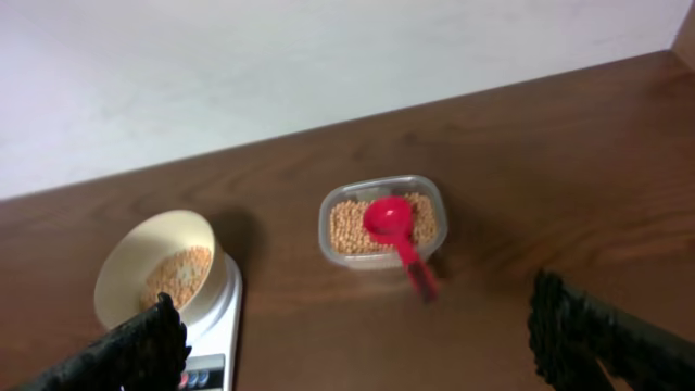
How far past the fingertips, in the pointing direction, is the scoop at (387,222)?
1) 6.3 inches 2) 9.1 inches 3) 13.2 inches

3) 13.2 inches

How far past the fingertips, in the pointing direction, is the scale at (211,337)?
1) 21.2 inches 2) 5.2 inches 3) 10.5 inches 4) 42.9 inches

3) 10.5 inches

Which vertical way does the arm shift, in its camera's picture, to aim straight at the scale at (211,337)?
1) down 2) up

1) down

How far laterally do the gripper fingers have to travel to be aligned with the scale at (211,337)?
1) right 6.9 inches 2) left 6.9 inches

2) left 6.9 inches

Need the left-right offset of the scoop at (387,222) wrt the fingertips.
1) right 2.1 inches 2) left 2.1 inches

1) right 2.1 inches

